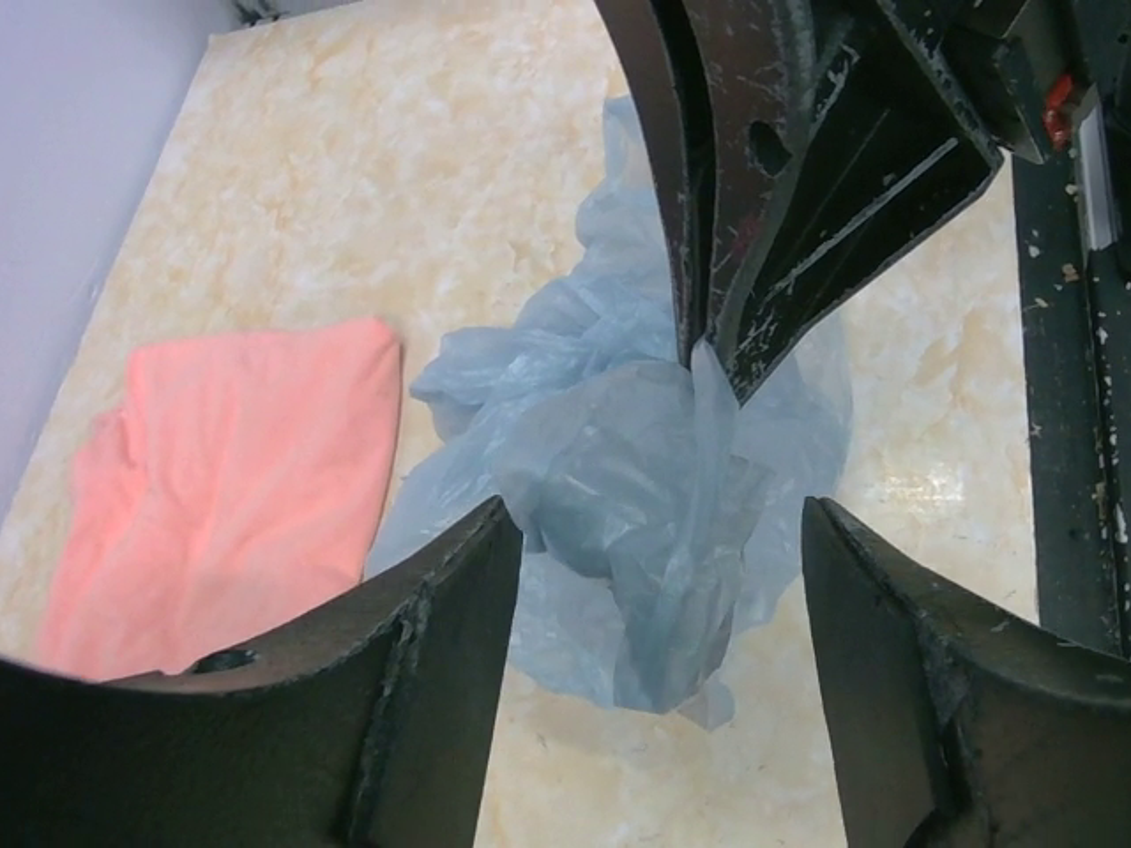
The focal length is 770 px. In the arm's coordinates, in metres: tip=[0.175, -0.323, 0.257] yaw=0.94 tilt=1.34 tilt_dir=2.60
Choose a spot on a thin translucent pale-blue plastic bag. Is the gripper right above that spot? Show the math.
Thin translucent pale-blue plastic bag: pixel (654, 481)
Going straight down, the gripper lands at: (679, 541)
Gap right in the picture ≈ -0.005 m
Gap up in the picture ≈ 0.014 m
Picture right, in the arm's axes = (cos(yaw), sin(yaw)) = (cos(0.94), sin(0.94)) = (0.590, 0.808)
Picture up, in the arm's axes = (-sin(yaw), cos(yaw)) = (-0.808, 0.590)
Move = gap right × picture right + gap up × picture up = -0.005 × (0.590, 0.808) + 0.014 × (-0.808, 0.590) = (-0.014, 0.004) m
Goal = tip + move = (0.175, -0.323) + (-0.014, 0.004) = (0.161, -0.319) m
Distance to move = √((-0.014)² + 0.004²) = 0.015 m
Lined up (within 0.02 m)? 0.015 < 0.02, so yes
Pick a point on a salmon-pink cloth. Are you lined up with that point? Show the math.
Salmon-pink cloth: pixel (232, 469)
Going straight down, the gripper lands at: (679, 541)
Gap right in the picture ≈ -0.366 m
Gap up in the picture ≈ 0.138 m
Picture right, in the arm's axes = (cos(yaw), sin(yaw)) = (cos(0.94), sin(0.94)) = (0.590, 0.808)
Picture up, in the arm's axes = (-sin(yaw), cos(yaw)) = (-0.808, 0.590)
Move = gap right × picture right + gap up × picture up = -0.366 × (0.590, 0.808) + 0.138 × (-0.808, 0.590) = (-0.327, -0.214) m
Goal = tip + move = (0.175, -0.323) + (-0.327, -0.214) = (-0.152, -0.537) m
Distance to move = √((-0.327)² + (-0.214)²) = 0.391 m
Lined up (within 0.02 m)? 0.391 ≥ 0.02, so no
